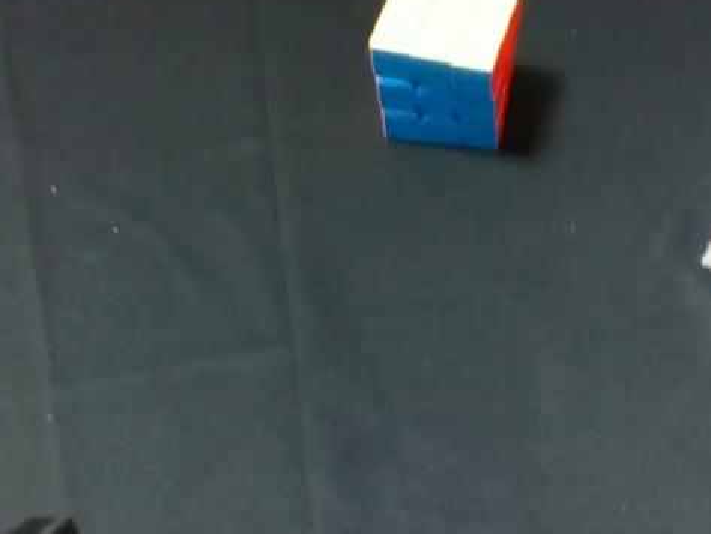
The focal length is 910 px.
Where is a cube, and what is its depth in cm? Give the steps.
Location: (447, 63)
Edges: (370, 50), (512, 67)
Span in pixels = √((512 − 370)² + (67 − 50)²) = 143 px
True span ≈ 6.8 cm
Distance = focal length × true span / span in pixels = 910 × 6.8 / 143 = 43.3 cm
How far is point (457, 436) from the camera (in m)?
0.36
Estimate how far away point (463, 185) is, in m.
0.42
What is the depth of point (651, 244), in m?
0.41
